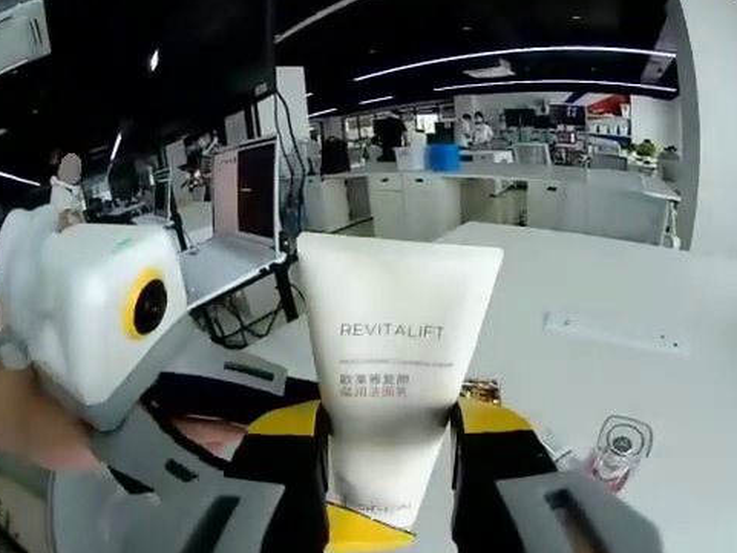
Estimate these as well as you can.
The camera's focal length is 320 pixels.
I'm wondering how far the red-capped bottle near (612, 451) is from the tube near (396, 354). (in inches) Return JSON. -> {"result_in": 6.5}
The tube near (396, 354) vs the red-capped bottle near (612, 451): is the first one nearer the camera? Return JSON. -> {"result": true}
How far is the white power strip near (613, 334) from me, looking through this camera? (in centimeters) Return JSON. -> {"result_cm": 44.0}
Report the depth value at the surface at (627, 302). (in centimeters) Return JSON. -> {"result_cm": 51.0}
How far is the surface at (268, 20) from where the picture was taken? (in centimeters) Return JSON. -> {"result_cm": 34.1}
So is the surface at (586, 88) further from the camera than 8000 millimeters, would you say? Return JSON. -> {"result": false}
